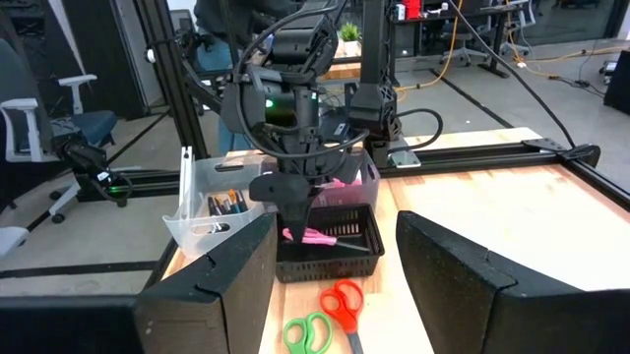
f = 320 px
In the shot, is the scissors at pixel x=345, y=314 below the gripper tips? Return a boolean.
True.

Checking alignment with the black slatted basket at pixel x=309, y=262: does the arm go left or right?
Looks like left.

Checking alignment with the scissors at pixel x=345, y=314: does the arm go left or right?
Looks like right.

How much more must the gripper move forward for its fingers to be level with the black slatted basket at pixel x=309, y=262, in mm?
Around 249 mm to go.

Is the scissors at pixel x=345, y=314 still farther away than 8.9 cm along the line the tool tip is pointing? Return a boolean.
True

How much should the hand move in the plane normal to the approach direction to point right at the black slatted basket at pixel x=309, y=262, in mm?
Go 16 mm left and 193 mm down.

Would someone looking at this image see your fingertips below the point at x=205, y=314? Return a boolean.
False.

